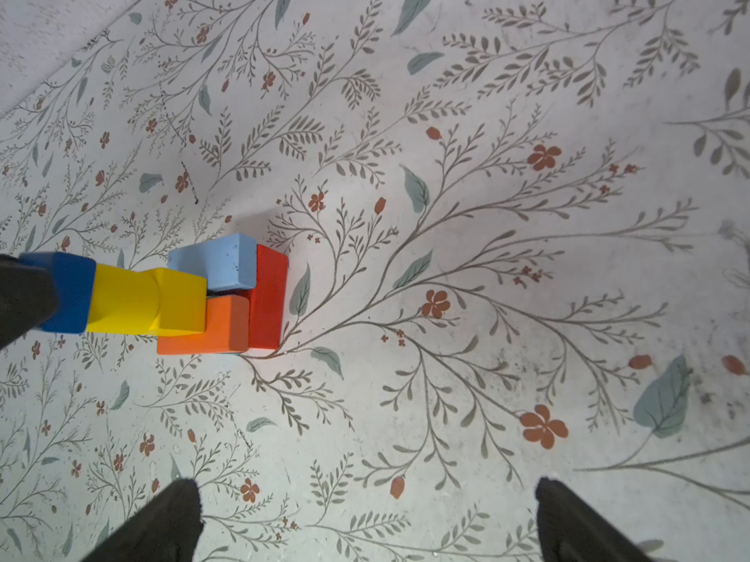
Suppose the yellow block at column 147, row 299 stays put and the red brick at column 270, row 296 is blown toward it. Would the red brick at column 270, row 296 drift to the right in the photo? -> no
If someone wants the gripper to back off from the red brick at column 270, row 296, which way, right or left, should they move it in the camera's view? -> right
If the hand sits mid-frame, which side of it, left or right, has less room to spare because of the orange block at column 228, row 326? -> left
